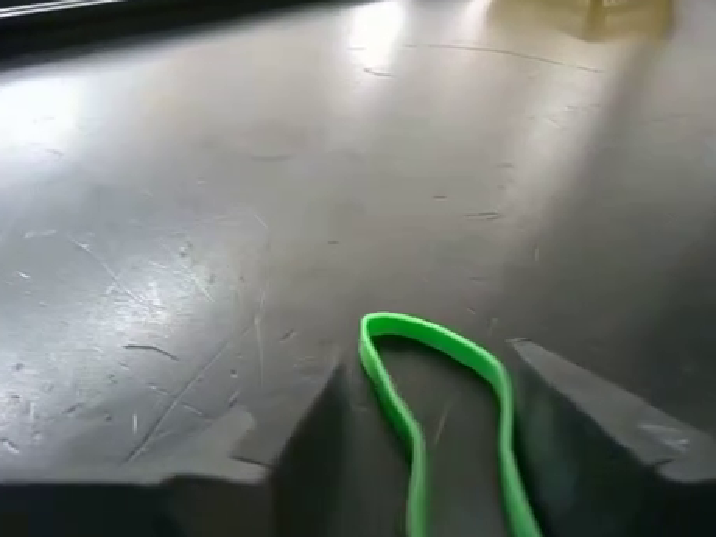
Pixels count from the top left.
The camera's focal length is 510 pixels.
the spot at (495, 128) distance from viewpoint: 16.5 centimetres
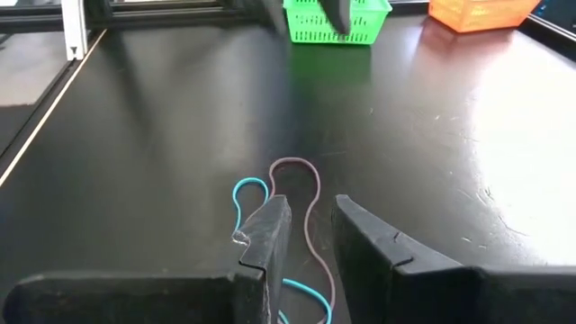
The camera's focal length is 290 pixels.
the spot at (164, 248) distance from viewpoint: 20.8 centimetres
